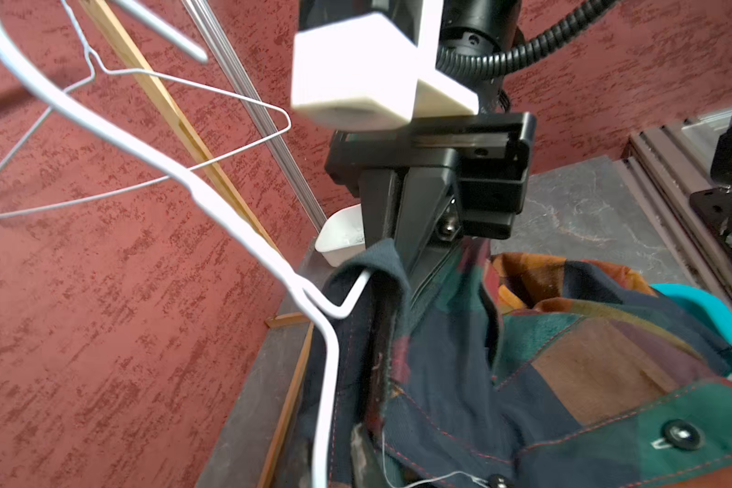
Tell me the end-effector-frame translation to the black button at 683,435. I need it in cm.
right 15.8; down 3.6; forward 3.2
